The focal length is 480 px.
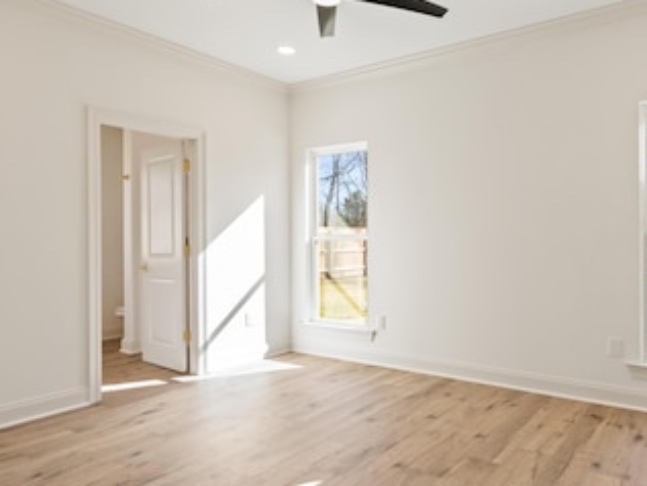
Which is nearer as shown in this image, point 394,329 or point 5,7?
point 5,7

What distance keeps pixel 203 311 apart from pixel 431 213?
2223mm

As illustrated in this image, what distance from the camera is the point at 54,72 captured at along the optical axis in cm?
371

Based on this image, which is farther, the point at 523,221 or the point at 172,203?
the point at 172,203

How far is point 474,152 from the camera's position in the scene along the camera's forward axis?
3.85 meters

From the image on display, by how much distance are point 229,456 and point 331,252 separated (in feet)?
8.60

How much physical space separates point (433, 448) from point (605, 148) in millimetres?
2363

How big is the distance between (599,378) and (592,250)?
0.94m

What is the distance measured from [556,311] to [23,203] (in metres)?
3.79

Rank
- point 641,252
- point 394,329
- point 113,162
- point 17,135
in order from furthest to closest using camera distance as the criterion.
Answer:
point 113,162 > point 394,329 > point 17,135 > point 641,252

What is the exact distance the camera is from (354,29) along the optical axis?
12.1ft

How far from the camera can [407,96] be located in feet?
14.1

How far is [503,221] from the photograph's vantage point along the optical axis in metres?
3.68

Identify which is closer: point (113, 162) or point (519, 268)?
point (519, 268)

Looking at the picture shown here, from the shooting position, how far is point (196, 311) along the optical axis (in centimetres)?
460

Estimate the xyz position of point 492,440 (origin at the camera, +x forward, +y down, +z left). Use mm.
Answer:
(2751, 1178, -1041)

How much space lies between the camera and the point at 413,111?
4.26 metres

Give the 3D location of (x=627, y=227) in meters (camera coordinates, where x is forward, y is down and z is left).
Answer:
(3.03, -0.11, -2.16)

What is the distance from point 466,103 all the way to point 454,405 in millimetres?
2439

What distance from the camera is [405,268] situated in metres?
4.37

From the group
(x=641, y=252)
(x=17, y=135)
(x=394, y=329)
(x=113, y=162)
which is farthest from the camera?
(x=113, y=162)

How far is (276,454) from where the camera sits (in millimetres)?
2808

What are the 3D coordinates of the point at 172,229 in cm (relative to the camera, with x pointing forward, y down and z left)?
(480, -13, 131)
